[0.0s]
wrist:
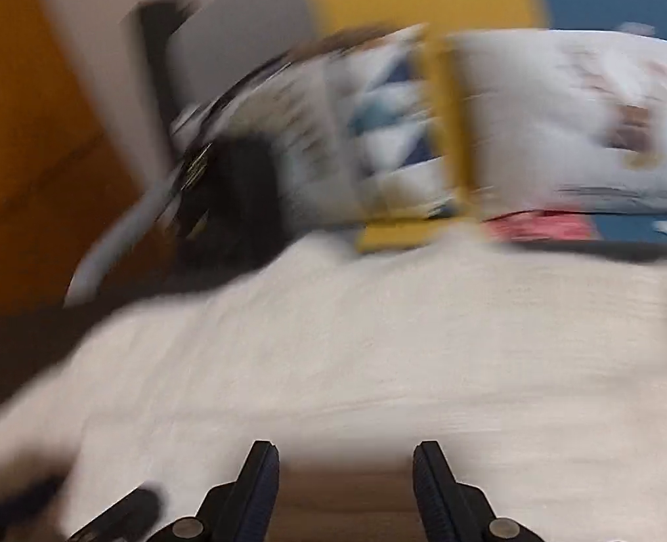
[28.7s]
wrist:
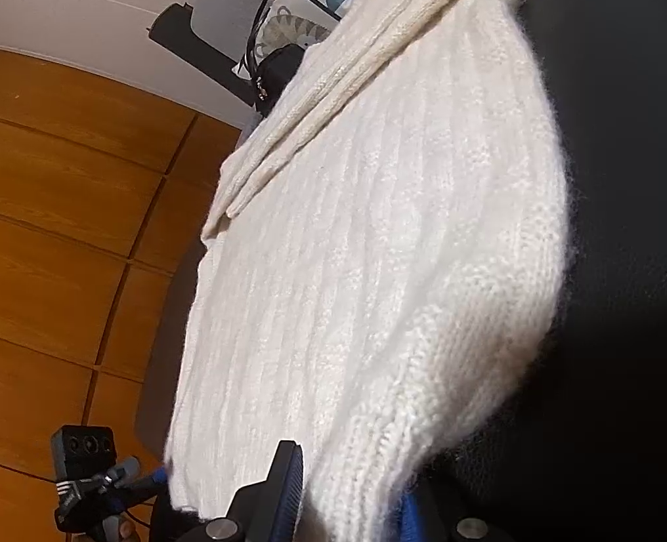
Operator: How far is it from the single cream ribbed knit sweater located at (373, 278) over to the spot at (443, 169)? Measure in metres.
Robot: 0.054
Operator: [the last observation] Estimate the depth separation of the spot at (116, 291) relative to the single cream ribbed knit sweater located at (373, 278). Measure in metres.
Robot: 1.081
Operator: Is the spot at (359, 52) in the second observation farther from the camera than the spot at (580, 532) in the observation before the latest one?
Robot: yes
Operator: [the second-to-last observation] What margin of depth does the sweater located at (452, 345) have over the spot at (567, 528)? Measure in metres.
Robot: 0.073
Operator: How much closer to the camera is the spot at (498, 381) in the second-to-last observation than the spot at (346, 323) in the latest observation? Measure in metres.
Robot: 0.030
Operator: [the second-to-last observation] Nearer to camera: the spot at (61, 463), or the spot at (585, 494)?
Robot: spot at (585, 494)
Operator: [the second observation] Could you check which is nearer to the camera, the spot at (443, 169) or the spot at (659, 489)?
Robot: spot at (659, 489)
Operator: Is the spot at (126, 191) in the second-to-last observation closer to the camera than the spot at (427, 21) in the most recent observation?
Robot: no
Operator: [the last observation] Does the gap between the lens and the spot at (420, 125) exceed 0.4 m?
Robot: no
